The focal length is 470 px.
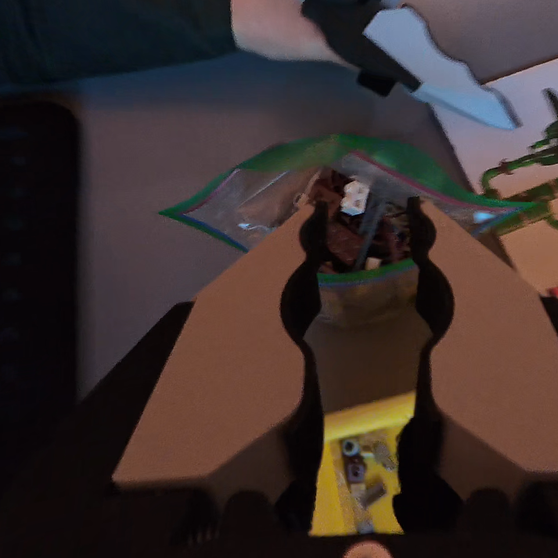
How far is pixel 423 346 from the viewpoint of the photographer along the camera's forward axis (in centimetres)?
27.2

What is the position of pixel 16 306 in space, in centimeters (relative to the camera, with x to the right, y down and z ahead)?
(-14.1, 1.3, 30.2)

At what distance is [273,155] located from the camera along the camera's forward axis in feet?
0.617

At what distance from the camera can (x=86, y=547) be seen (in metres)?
0.065

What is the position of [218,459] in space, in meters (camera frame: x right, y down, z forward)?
(-0.007, 0.025, 0.071)

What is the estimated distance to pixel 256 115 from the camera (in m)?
0.328

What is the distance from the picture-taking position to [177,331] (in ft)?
0.309

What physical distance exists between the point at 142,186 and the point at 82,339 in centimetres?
10.2

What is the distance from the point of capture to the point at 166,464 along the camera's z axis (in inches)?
2.81

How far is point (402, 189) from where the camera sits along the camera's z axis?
176 mm

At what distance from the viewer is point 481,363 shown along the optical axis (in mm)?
76

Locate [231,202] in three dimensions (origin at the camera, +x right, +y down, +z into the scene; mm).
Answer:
(-17, -33, 202)

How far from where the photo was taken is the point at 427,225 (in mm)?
114

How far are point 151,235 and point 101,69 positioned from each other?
0.122 m
